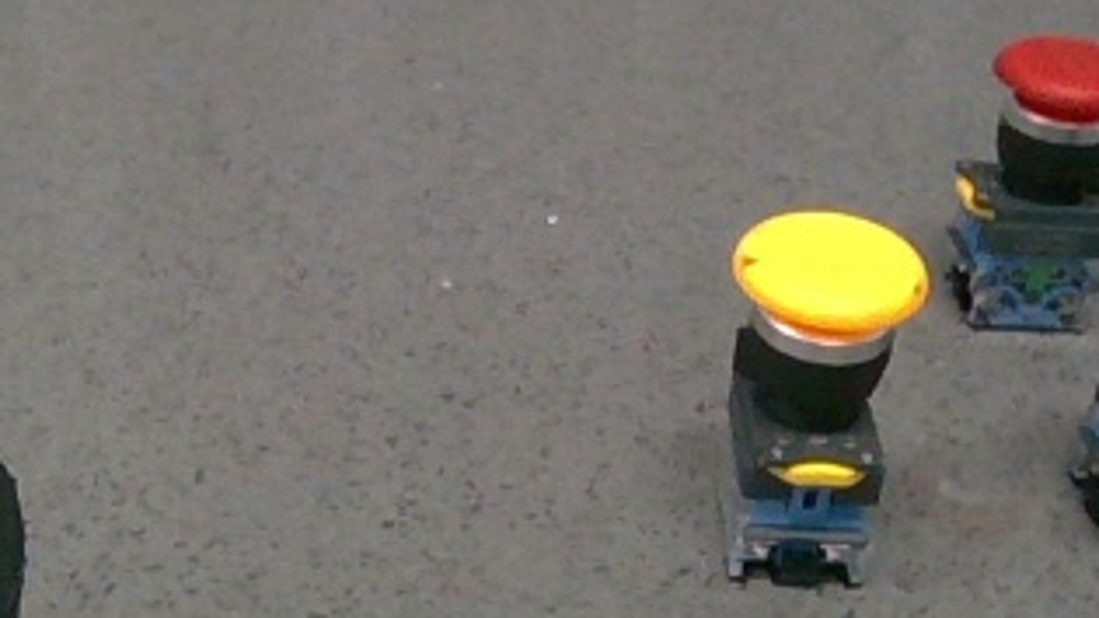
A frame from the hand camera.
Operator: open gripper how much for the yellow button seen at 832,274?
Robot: 3.8 cm.
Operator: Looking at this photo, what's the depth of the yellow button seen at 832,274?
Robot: 27.7 cm.
